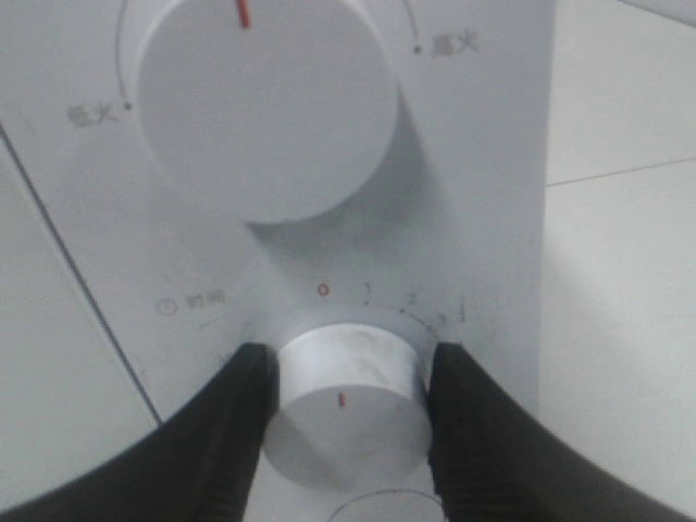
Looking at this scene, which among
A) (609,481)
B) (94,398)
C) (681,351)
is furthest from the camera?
(681,351)

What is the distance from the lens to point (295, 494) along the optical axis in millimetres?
143

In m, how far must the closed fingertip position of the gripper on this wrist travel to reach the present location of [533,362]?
0.046

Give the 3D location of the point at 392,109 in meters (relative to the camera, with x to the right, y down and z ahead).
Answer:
(0.006, -0.019, 0.080)

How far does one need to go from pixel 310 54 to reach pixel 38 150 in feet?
0.174

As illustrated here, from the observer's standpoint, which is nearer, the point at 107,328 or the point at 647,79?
the point at 107,328

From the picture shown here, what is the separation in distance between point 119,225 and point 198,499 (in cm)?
5.7

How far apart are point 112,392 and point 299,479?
47 millimetres

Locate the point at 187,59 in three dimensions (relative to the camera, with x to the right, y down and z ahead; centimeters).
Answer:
(-2.1, -2.4, 7.3)

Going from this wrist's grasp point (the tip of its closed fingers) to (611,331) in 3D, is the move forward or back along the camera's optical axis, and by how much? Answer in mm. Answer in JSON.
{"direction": "forward", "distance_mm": 150}

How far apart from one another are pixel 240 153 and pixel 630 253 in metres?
0.298

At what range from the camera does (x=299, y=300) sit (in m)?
0.112

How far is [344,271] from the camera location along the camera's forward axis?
4.30 inches

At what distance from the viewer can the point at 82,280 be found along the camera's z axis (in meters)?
0.109

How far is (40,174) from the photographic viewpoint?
97mm

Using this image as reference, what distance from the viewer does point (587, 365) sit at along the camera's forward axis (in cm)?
25.5

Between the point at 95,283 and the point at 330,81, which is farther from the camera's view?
the point at 95,283

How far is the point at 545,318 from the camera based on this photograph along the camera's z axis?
0.286 meters

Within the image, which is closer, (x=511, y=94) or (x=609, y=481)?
(x=609, y=481)

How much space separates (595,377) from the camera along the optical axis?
24.8cm

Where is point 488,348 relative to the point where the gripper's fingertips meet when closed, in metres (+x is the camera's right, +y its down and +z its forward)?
(0.033, -0.006, 0.007)

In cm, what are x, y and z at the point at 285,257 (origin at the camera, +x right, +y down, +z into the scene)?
(-1.2, 0.3, 10.7)

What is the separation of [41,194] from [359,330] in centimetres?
6.5

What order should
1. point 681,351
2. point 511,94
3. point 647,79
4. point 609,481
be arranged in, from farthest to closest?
point 647,79
point 681,351
point 511,94
point 609,481

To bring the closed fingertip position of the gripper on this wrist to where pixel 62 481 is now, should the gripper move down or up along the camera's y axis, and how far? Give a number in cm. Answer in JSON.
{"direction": "down", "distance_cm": 2.9}

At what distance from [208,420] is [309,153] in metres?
0.043

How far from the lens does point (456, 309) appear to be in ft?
0.392
